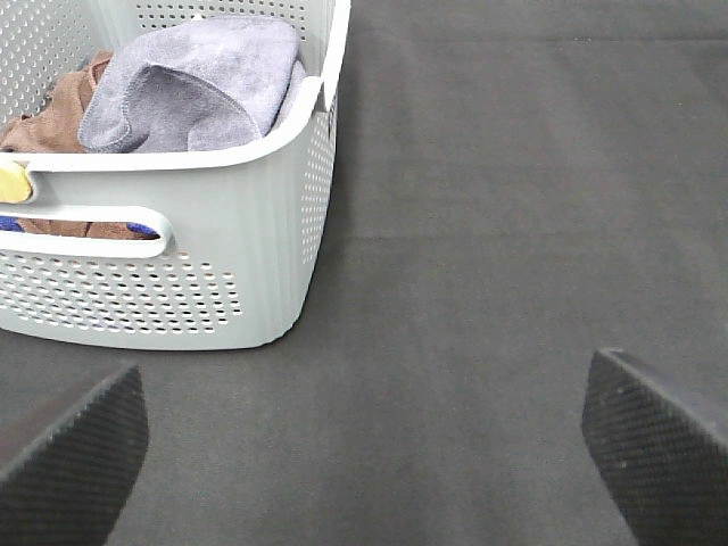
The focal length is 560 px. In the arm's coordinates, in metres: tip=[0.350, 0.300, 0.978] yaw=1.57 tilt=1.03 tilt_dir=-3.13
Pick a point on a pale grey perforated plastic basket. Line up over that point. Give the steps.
Pale grey perforated plastic basket: at (204, 239)
Where the gripper would land: below the image
Offset right in the image ≈ -0.081 m
Offset up in the image ≈ 0.134 m
Image right, in the arm's axes = (cos(yaw), sin(yaw)) = (cos(1.57), sin(1.57)) = (0.001, 1.000)
Image up, in the arm's axes = (-sin(yaw), cos(yaw)) = (-1.000, 0.001)
Move = offset right × image right + offset up × image up = -0.081 × (0.001, 1.000) + 0.134 × (-1.000, 0.001) = (-0.134, -0.081) m
Goal = tip + move = (0.350, 0.300) + (-0.134, -0.081) = (0.216, 0.219) m
Length of the move = √((-0.134)² + (-0.081)²) = 0.157 m
Lined up to begin with (within 0.02 m)? 0.157 ≥ 0.02, so no
